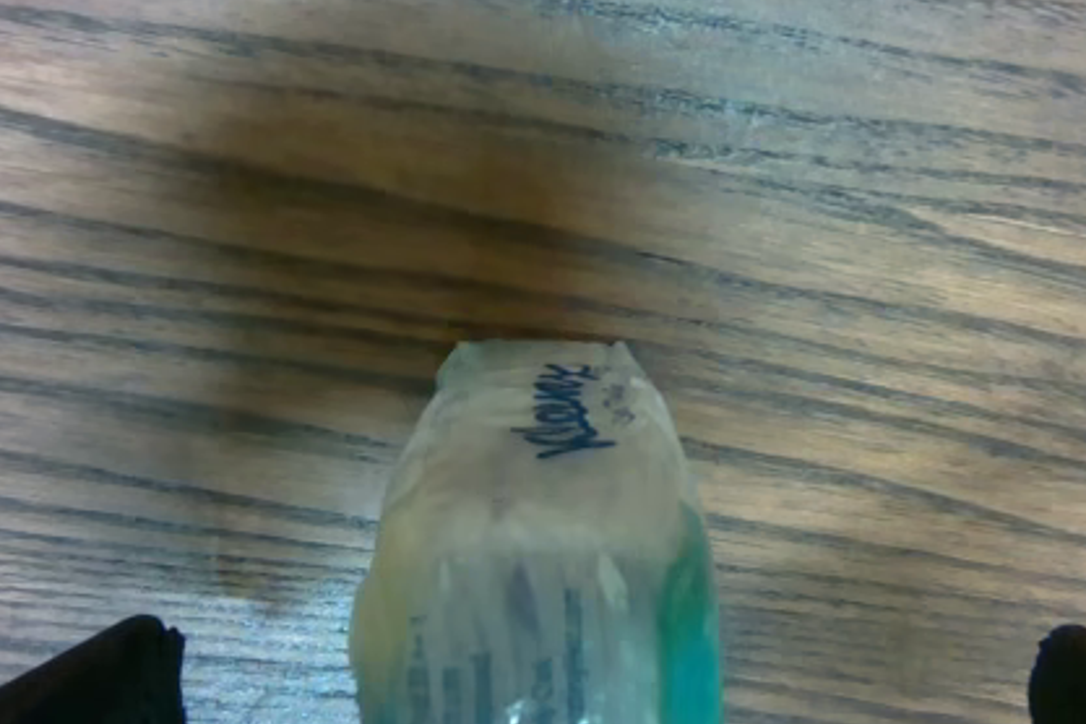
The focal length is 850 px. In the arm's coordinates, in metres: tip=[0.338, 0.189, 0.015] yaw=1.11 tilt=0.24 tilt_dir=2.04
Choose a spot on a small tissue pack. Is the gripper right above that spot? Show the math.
Small tissue pack: pixel (545, 595)
Where the gripper would land: (604, 573)
Offset right in the picture ≈ -0.009 m
Offset up in the picture ≈ 0.026 m (as if seen from straight overhead; perspective puts the point's pixel below the landing spot)
Picture right, in the arm's axes = (cos(yaw), sin(yaw)) = (cos(1.11), sin(1.11)) = (0.445, 0.896)
Picture up, in the arm's axes = (-sin(yaw), cos(yaw)) = (-0.896, 0.445)
Move = offset right × picture right + offset up × picture up = -0.009 × (0.445, 0.896) + 0.026 × (-0.896, 0.445) = (-0.027, 0.004) m
New position = tip + move = (0.338, 0.189) + (-0.027, 0.004) = (0.311, 0.193) m
Length of the move = √((-0.027)² + 0.004²) = 0.027 m
Lined up (within 0.02 m)? 0.027 ≥ 0.02, so no
